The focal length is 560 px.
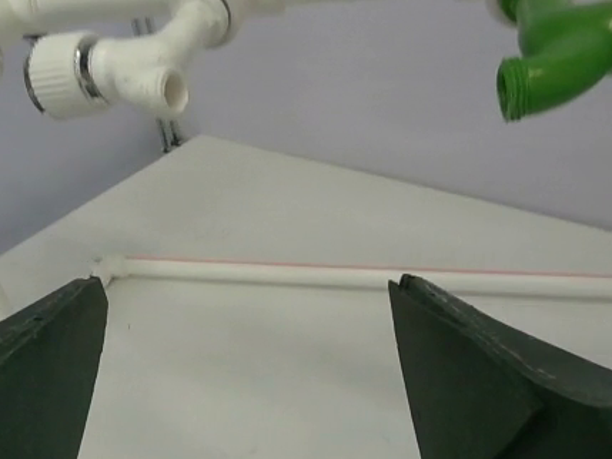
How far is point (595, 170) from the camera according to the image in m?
0.695

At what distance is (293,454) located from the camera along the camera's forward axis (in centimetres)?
48.7

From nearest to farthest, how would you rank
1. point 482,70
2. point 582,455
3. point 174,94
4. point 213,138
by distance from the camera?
1. point 582,455
2. point 174,94
3. point 482,70
4. point 213,138

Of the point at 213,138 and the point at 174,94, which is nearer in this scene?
the point at 174,94

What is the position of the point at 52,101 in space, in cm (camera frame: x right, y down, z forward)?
(-10.8, -5.5, 22.7)

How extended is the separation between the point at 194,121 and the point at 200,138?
1.53 inches

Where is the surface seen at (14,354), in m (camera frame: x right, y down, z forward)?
(-0.049, 0.021, 0.089)

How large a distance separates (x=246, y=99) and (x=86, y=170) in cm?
31.8

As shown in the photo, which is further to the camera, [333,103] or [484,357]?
[333,103]

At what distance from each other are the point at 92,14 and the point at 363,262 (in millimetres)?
459

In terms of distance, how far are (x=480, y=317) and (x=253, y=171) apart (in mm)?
814

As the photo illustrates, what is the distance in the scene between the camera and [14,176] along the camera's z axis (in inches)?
33.82

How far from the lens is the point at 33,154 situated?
0.876 m

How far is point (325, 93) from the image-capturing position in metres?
0.848

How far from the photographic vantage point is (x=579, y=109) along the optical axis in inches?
26.19

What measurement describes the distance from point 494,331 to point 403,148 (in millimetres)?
741

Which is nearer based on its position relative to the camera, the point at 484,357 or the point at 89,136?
the point at 484,357

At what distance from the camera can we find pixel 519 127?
2.351 feet

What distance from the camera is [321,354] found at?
579 mm

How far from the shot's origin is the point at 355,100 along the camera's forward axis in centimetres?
82.6

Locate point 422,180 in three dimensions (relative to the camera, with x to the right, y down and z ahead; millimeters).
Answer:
(170, -73, 837)

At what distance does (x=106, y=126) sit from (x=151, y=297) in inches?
17.82

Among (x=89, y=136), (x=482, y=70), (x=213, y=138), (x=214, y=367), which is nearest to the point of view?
(x=214, y=367)
